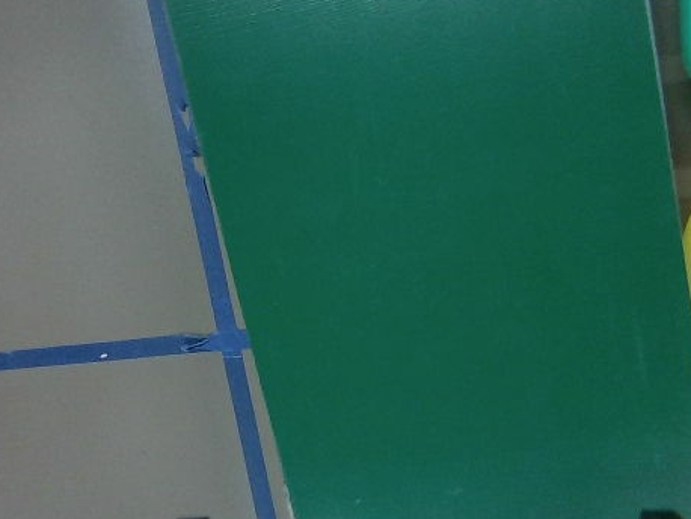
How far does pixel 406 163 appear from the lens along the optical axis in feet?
0.75

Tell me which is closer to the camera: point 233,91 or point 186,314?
point 233,91

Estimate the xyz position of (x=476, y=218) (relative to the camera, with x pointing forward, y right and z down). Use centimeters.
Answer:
(22.6, 4.3, -1.4)

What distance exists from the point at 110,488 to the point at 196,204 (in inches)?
6.32

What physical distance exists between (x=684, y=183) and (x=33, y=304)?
0.31 m

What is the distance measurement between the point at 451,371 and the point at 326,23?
0.403 ft

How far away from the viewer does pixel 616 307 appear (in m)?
0.22

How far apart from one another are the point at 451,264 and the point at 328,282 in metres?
0.04

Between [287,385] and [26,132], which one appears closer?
[287,385]

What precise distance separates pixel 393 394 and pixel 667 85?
0.526 feet

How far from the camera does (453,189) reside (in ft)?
0.74

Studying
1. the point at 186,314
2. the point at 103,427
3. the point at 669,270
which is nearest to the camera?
the point at 669,270

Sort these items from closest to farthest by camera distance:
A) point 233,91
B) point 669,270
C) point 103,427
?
point 669,270, point 233,91, point 103,427

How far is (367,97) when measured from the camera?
0.23m

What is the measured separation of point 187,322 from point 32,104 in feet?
0.41

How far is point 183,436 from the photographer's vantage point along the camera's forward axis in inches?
13.84

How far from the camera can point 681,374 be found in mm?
220

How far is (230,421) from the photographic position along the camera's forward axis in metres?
0.34

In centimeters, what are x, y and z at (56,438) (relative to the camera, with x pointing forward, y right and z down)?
(37.0, -15.1, 9.4)

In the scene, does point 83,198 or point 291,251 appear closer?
point 291,251

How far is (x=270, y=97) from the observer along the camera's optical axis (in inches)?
9.25

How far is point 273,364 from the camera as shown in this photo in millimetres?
253

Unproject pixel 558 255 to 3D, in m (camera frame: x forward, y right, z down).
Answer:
(0.222, 0.069, -0.001)
